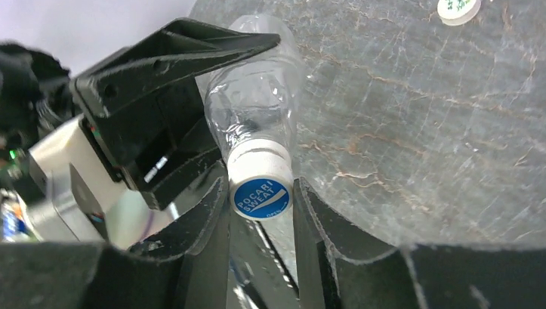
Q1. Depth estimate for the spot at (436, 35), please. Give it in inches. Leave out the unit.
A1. 11.0

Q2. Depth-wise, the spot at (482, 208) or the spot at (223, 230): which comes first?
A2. spot at (223, 230)

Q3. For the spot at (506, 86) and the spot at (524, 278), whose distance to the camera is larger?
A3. spot at (506, 86)

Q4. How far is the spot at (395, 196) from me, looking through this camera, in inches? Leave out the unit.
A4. 10.9

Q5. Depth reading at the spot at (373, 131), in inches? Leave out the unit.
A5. 12.0

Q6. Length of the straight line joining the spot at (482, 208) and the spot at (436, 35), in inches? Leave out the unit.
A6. 5.9

